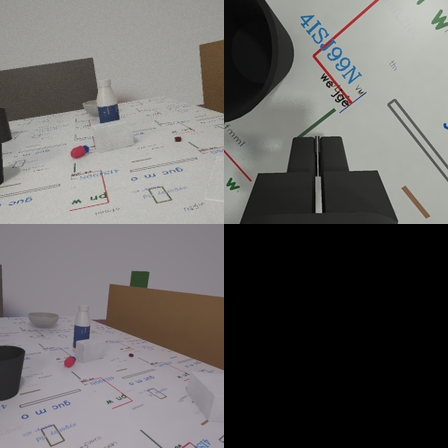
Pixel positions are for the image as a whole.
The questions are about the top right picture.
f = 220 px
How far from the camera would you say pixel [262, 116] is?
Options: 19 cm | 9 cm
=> 19 cm
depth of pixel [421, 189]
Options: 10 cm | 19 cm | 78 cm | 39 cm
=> 19 cm
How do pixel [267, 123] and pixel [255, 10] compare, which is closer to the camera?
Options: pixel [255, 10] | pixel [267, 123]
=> pixel [255, 10]
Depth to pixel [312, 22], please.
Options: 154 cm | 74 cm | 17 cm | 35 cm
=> 17 cm
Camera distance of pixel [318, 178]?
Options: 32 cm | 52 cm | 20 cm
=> 20 cm
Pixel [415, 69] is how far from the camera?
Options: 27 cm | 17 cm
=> 17 cm
